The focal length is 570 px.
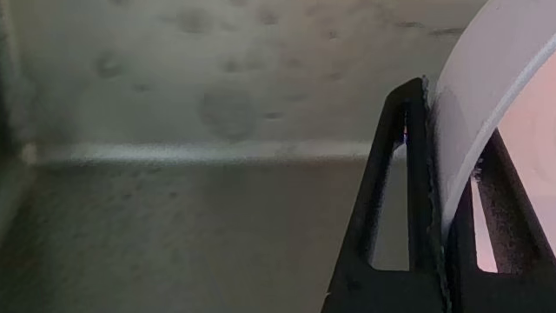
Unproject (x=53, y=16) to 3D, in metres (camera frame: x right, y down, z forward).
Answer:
(-0.126, -0.081, 0.346)

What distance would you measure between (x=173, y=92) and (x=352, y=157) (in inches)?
5.11

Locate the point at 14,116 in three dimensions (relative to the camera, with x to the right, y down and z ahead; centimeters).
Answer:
(-15.6, -2.5, 36.9)

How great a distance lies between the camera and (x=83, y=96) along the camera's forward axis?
14.63 inches

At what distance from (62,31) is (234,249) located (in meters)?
0.161

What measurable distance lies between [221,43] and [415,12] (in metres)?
0.127

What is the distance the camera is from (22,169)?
37.7 centimetres

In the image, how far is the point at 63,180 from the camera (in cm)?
37.6

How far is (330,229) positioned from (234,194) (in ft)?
0.219

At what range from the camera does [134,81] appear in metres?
0.369

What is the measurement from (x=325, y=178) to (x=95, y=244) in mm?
147

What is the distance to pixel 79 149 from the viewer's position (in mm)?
387

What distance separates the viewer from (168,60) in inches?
14.34

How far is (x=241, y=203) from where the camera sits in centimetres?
37.1

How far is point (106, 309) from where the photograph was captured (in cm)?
30.1

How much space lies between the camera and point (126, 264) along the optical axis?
0.326 meters

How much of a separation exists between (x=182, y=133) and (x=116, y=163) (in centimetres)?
4.6

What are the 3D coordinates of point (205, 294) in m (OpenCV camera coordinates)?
(-0.036, 0.072, 0.313)
